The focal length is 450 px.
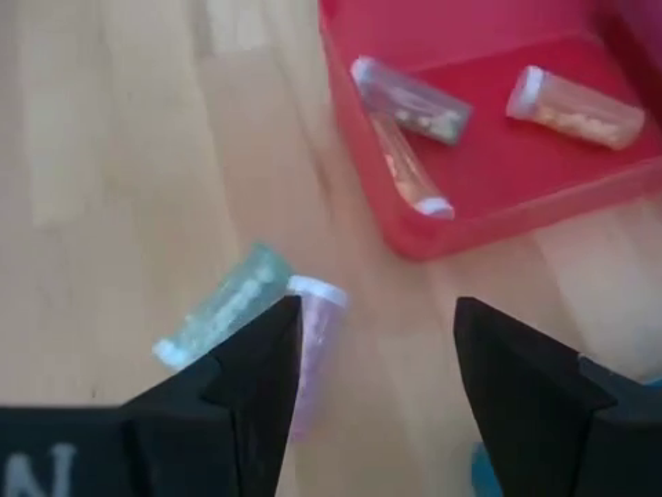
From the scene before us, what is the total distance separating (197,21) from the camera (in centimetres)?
26.8

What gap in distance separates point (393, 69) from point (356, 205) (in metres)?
0.085

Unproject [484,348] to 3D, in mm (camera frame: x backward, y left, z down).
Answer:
(-89, -31, 20)

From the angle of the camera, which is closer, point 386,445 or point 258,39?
point 386,445

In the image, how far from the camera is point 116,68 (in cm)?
25.3

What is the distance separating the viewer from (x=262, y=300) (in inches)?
7.53

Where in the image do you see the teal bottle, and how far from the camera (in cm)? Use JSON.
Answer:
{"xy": [222, 307], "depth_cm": 18.8}

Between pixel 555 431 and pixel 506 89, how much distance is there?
0.233 m

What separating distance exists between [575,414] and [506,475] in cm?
2.8

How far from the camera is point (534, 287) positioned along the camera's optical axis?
0.213m

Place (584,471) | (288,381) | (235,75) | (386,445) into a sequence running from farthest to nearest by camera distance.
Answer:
1. (235,75)
2. (386,445)
3. (288,381)
4. (584,471)

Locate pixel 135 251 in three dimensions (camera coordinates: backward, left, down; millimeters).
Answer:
(-213, 93, 2)

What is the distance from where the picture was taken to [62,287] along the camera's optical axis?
206 millimetres

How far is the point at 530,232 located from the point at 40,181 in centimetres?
24.8

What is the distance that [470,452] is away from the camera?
18.5 centimetres

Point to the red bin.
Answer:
(505, 207)

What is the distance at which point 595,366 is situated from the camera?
0.233 ft

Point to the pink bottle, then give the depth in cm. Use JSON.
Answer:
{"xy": [313, 347], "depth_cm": 18.4}

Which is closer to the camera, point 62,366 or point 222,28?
point 62,366

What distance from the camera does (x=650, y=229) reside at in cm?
22.5
